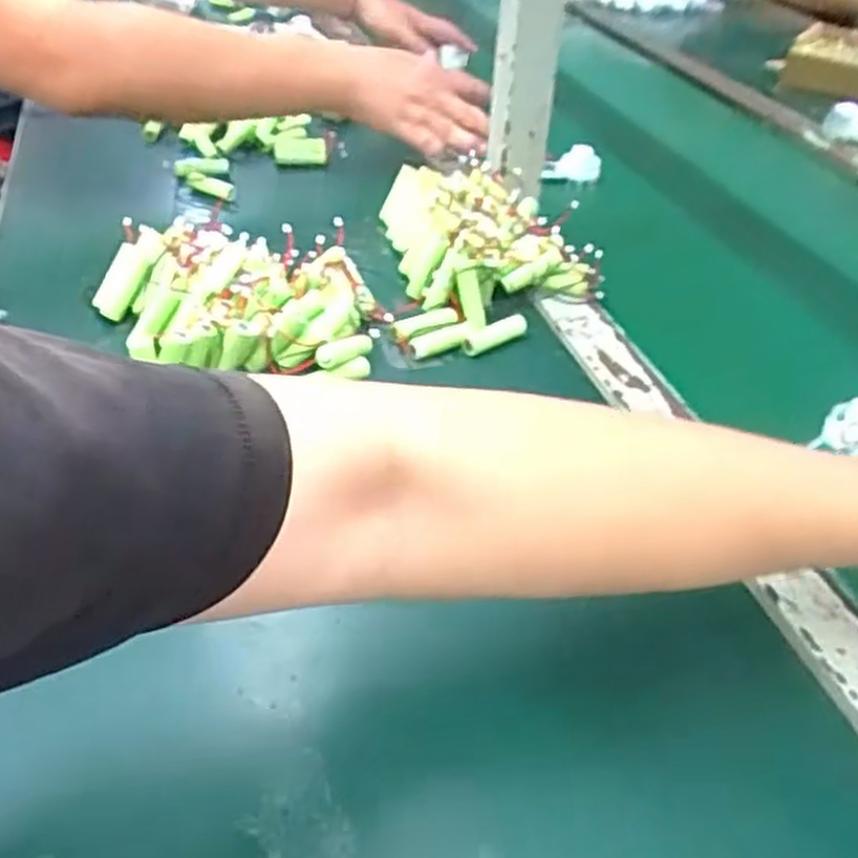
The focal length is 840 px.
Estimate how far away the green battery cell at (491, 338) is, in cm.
58.4
